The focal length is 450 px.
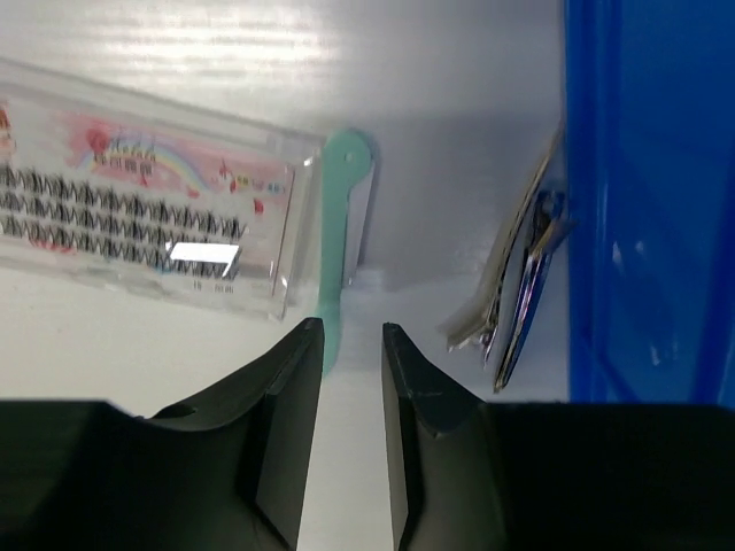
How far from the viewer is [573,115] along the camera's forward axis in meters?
0.130

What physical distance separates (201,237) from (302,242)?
3.4cm

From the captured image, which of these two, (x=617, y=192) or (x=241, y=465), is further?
(x=617, y=192)

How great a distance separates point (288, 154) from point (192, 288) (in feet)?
0.202

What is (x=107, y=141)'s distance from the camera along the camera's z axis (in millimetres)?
137

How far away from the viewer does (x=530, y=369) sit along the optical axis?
179 millimetres

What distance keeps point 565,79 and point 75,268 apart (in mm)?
171

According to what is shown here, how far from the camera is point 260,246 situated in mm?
154

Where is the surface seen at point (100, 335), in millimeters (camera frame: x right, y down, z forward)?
(-103, 22, 173)

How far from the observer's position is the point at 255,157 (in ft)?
0.457

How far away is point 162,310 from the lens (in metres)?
0.167

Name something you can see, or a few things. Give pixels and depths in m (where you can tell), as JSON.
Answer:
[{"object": "table", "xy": [448, 150], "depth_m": 0.138}, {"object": "blue tray", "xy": [643, 230]}, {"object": "packet", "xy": [151, 224], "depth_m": 0.150}]

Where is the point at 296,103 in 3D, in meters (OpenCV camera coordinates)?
(-0.021, -0.052, 0.132)

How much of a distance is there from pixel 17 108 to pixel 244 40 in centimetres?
7.2

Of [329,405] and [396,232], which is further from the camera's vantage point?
[329,405]

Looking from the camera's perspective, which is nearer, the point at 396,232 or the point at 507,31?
the point at 507,31

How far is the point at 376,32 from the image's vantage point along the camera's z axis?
0.123 meters

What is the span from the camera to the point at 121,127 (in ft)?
0.444
